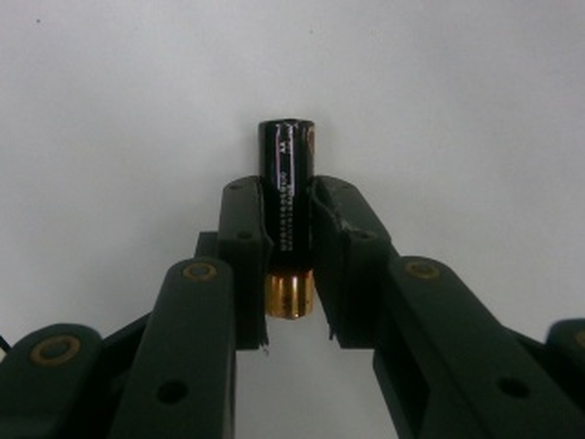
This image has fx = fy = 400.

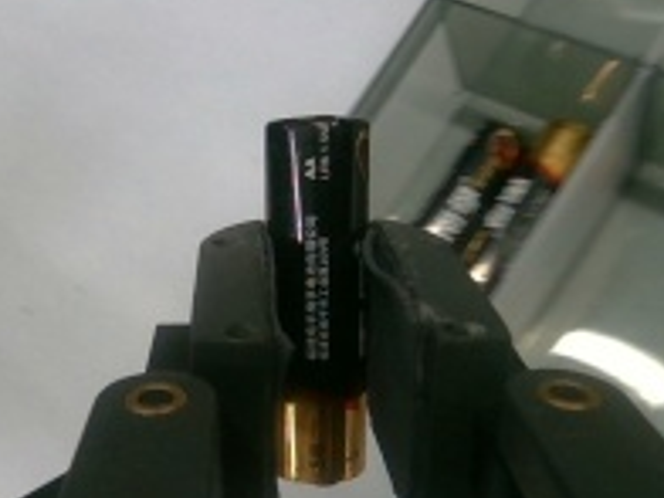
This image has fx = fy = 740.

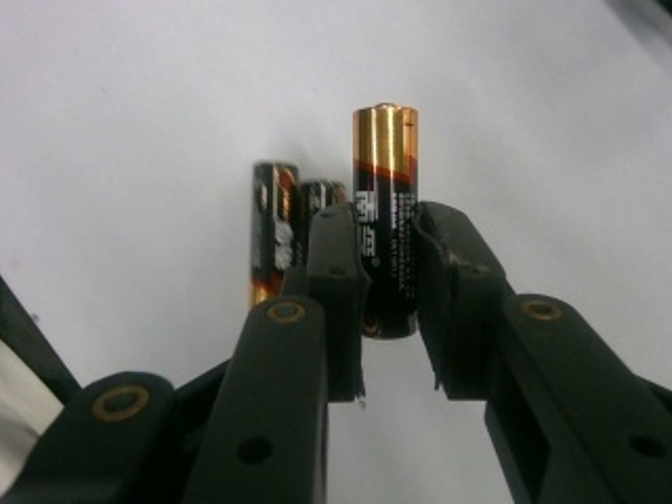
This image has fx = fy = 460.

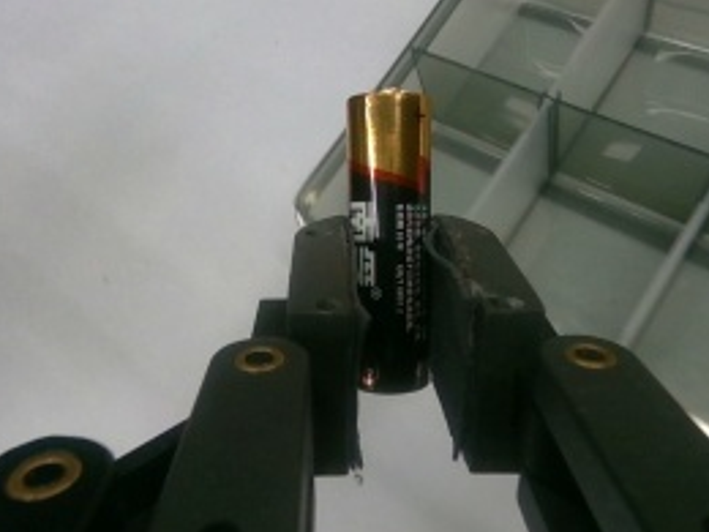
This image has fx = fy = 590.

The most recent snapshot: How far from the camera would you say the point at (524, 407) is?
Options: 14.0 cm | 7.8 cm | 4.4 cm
7.8 cm
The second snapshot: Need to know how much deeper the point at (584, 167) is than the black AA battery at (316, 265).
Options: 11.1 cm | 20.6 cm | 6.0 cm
6.0 cm
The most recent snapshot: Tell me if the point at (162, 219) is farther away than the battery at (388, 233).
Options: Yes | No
Yes
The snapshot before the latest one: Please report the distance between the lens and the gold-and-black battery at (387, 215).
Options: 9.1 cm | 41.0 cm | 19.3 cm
9.1 cm
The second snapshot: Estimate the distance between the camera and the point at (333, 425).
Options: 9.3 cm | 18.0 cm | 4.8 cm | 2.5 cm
9.3 cm
